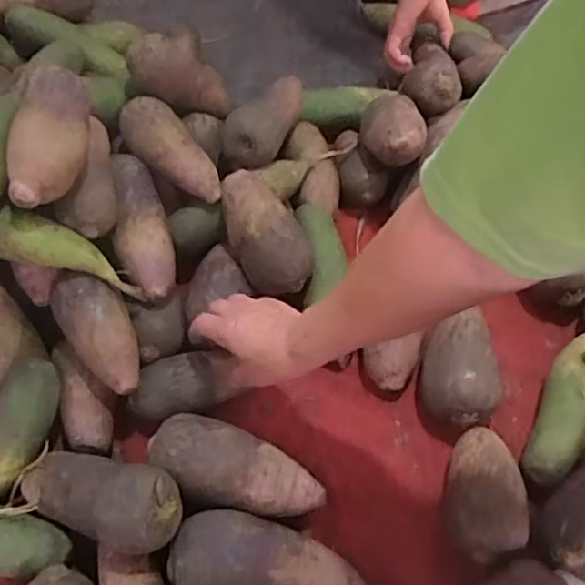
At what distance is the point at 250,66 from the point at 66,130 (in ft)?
1.52

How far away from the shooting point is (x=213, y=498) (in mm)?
531

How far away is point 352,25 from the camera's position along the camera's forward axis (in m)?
1.01

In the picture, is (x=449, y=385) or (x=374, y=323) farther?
(x=449, y=385)

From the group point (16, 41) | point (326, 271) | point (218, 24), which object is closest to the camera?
point (326, 271)

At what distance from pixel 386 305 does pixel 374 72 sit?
2.340ft

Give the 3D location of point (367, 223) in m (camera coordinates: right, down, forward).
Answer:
(0.095, -0.087, 0.783)

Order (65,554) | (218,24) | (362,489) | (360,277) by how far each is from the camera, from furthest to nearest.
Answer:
1. (218,24)
2. (362,489)
3. (65,554)
4. (360,277)

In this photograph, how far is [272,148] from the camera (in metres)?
0.71

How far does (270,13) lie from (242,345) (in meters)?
0.70

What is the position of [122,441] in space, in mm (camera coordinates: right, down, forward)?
(-176, 154, 612)

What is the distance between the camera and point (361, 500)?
1.910 feet

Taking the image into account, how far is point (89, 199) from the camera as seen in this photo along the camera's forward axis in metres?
0.58

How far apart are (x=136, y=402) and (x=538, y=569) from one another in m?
0.39

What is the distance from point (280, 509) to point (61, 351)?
270 millimetres

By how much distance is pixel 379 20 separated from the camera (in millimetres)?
1034

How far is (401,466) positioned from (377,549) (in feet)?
0.28

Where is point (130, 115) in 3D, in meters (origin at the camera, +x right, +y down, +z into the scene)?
(-0.177, -0.192, 0.663)

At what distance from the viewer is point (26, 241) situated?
55.4 cm

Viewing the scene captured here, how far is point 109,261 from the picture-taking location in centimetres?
58.8

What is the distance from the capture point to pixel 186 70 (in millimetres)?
710

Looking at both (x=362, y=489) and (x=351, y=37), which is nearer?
(x=362, y=489)

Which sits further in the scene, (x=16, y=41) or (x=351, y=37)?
(x=351, y=37)
